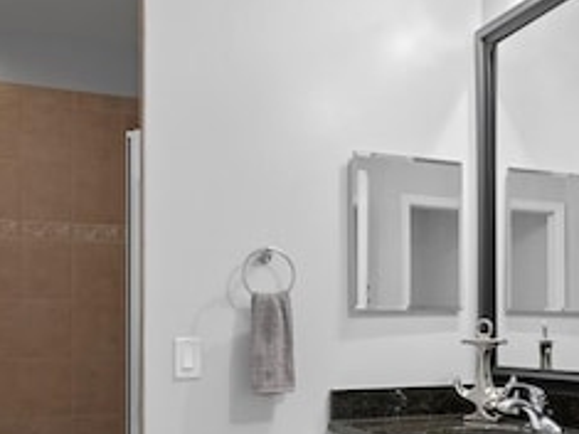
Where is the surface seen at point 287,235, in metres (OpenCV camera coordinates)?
(0.00, 0.06, 2.71)

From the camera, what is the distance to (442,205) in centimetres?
287

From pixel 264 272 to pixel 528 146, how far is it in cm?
96

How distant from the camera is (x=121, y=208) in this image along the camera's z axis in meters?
4.06

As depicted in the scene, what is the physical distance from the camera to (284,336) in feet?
8.36

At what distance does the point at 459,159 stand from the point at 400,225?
34 centimetres

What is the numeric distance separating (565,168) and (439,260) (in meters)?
0.55

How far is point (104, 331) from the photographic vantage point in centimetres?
392

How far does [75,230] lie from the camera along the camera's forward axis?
3968 millimetres

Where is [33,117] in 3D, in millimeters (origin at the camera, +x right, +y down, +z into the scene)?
(-1100, -414, 4001)

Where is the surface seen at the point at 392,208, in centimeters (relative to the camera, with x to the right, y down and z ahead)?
(35, -3, 281)

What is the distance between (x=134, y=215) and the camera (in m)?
2.66

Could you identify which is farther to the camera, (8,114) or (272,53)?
(8,114)

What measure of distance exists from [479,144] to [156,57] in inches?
43.3

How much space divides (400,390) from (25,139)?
84.4 inches

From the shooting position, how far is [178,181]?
263cm

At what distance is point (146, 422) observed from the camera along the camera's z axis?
252 cm

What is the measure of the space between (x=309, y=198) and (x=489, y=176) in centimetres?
64

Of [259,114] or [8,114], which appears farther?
[8,114]

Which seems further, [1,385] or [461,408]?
[1,385]

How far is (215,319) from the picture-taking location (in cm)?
261
